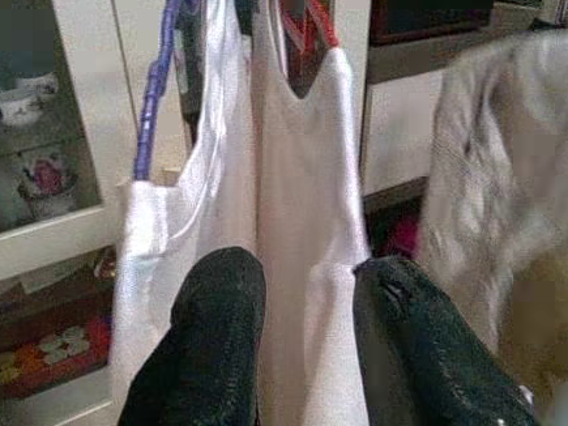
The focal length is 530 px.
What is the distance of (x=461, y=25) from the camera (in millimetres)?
937

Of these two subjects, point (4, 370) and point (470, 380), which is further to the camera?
point (4, 370)

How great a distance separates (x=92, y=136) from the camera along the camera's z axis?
2.160ft

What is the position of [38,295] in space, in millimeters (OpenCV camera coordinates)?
(-369, 124, 779)

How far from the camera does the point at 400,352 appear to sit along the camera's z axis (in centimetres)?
7.0

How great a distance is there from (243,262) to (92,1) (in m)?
0.569

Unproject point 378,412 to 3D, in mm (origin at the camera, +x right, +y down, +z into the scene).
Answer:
(14, 30, 79)

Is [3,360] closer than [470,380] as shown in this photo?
No

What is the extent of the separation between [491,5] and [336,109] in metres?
0.877

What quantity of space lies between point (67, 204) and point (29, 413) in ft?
1.263

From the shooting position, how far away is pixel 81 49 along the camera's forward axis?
591mm

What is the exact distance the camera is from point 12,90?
625 millimetres

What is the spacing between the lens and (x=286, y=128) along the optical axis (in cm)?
26.7

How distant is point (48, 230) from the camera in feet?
2.301

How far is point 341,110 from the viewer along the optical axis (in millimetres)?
222

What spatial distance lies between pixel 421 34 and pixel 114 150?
1.786 feet

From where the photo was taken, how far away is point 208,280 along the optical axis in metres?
0.084

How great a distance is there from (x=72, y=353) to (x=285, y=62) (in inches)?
29.15

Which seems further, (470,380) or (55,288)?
(55,288)

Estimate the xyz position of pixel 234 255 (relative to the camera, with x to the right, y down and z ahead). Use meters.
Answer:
(-0.009, 0.008, 0.095)

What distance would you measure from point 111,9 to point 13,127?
205 millimetres
